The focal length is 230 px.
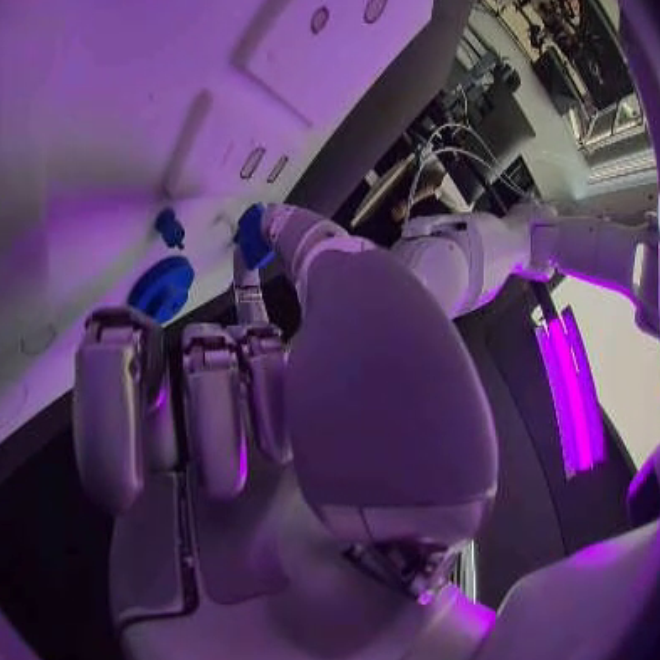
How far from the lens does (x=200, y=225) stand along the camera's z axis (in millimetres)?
149

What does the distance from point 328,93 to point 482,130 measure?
126.3cm

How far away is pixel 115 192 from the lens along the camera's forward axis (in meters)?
0.064

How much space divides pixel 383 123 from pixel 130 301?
390mm

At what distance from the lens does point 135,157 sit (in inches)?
2.41

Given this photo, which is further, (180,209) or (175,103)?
(180,209)

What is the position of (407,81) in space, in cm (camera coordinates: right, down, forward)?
(11.7, -26.7, 22.7)

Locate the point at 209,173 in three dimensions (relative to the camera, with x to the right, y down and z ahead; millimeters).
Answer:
(-70, -73, 106)

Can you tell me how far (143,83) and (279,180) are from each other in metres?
0.158

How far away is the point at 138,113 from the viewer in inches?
1.91

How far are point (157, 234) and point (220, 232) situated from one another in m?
0.076

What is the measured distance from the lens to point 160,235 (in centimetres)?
11.6

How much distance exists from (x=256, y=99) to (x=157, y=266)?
11.7cm

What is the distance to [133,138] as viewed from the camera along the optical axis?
54 millimetres

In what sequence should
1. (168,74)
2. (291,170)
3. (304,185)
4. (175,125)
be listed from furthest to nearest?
(304,185), (291,170), (175,125), (168,74)

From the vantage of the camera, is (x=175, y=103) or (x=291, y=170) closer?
(x=175, y=103)

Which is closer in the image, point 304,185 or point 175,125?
point 175,125

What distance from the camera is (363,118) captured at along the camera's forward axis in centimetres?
23.0

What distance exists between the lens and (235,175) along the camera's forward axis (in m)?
0.129

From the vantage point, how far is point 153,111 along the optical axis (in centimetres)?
5.4

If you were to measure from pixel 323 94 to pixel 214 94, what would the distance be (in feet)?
0.306

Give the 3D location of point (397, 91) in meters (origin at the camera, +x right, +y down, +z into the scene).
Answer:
(0.101, -0.253, 0.231)

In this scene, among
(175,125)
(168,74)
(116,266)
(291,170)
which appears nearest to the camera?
(168,74)
